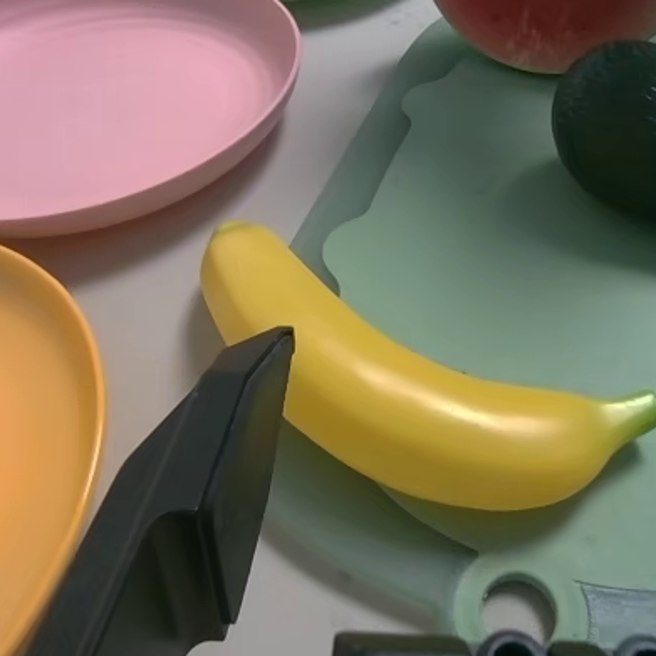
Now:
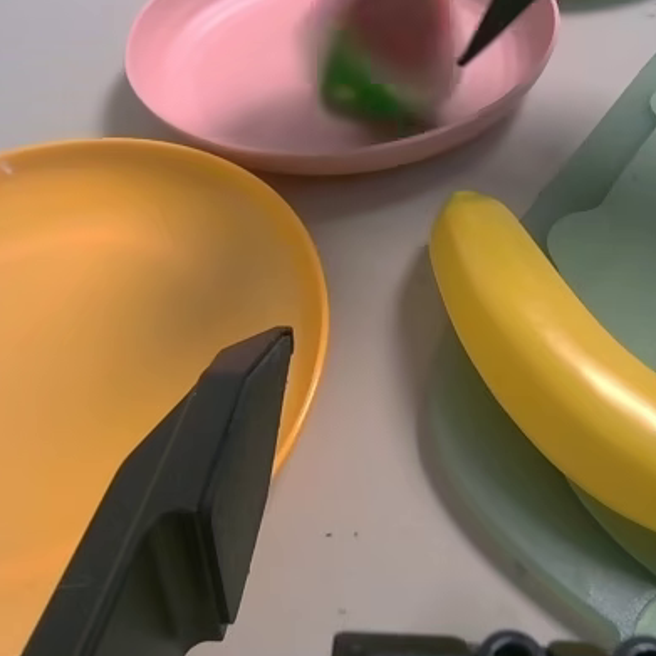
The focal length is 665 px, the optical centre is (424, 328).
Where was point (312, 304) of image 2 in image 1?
[87, 368]
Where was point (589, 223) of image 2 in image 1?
[361, 230]
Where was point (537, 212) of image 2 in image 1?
[308, 231]
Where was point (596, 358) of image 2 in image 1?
[369, 358]
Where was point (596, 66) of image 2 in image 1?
[347, 78]
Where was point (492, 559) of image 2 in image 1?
[316, 576]
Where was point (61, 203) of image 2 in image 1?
out of view
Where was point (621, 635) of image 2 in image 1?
[446, 611]
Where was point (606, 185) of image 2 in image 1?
[371, 190]
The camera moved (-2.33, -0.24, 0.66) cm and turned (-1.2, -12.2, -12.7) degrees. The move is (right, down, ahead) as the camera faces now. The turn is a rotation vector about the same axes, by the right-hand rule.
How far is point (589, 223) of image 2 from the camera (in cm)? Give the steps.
Match in image 1: (361, 230)
Lens distortion: small
Without the rotation = (361, 230) rotated by (1.2, 12.2, 12.7) degrees = (527, 219)
Parallax in x = 527 − 589 = -62 px
Pixels from centre = 527 − 424 = 103 px
Depth = (focal length × move right − pixels from centre × move ahead) ÷ parallax = (665 × (-2.33) − 103 × 0.66) ÷ (-62) = (-1549.45 − 67.98) ÷ (-62) = -1617.43 ÷ (-62) = 26.1 cm
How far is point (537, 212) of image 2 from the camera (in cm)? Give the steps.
Match in image 1: (308, 231)
Lens distortion: small
Without the rotation = (308, 231) rotated by (1.2, 12.2, 12.7) degrees = (475, 211)
Parallax in x = 475 − 537 = -62 px
Pixels from centre = 475 − 424 = 51 px
Depth = (focal length × move right − pixels from centre × move ahead) ÷ parallax = (665 × (-2.33) − 51 × 0.66) ÷ (-62) = (-1549.45 − 33.66) ÷ (-62) = -1583.11 ÷ (-62) = 25.5 cm
